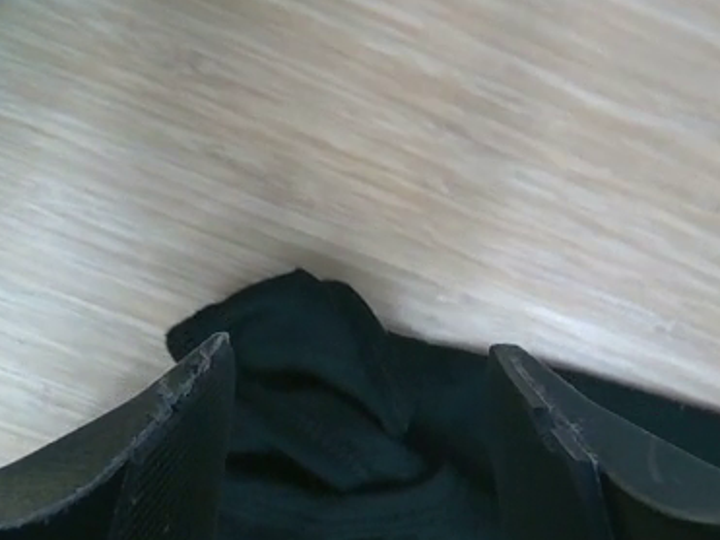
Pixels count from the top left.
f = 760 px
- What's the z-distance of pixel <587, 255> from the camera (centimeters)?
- It's 26.2 centimeters away.
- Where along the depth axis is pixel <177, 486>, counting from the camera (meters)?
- Maybe 0.104 meters.
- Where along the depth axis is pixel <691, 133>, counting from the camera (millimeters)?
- 256 millimeters or so.
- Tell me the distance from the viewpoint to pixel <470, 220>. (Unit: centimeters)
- I'd say 25.8 centimeters.
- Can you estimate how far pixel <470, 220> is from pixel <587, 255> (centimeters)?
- It comes to 4.3 centimeters.
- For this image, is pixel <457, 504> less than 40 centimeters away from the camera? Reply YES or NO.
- YES
